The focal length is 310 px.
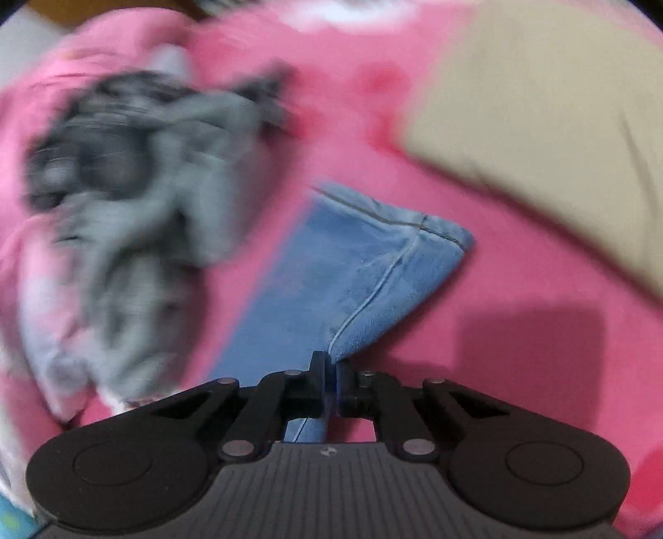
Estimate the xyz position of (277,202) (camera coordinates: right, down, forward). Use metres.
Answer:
(-0.043, -0.067, 0.239)

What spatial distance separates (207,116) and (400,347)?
0.698 feet

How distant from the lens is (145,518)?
32 mm

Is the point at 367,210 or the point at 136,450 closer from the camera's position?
the point at 136,450

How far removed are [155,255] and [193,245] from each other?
0.03 meters

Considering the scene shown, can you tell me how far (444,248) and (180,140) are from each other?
0.647ft

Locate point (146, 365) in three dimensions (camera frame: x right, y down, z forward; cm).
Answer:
(-14.2, 6.1, 20.1)

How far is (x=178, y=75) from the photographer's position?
0.35m

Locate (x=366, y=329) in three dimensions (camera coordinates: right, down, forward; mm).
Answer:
(17, 21, 151)

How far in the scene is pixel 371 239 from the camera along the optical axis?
0.548 ft

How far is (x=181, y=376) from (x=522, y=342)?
0.24 metres

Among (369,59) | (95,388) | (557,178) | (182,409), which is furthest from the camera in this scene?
(95,388)

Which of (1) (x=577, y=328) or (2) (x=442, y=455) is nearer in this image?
(2) (x=442, y=455)

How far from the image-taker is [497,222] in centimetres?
16.7

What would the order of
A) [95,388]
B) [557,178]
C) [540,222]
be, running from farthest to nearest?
1. [95,388]
2. [540,222]
3. [557,178]

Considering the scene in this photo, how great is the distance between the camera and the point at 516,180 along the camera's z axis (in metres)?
0.14

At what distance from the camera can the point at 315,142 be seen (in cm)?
24.9

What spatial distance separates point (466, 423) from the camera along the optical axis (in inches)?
2.41

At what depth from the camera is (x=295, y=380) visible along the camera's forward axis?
95mm

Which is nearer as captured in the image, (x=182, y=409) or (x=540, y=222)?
(x=182, y=409)

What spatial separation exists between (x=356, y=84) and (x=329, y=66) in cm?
5.8

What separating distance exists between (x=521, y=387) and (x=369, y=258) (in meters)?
0.11

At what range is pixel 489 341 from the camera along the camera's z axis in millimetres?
157
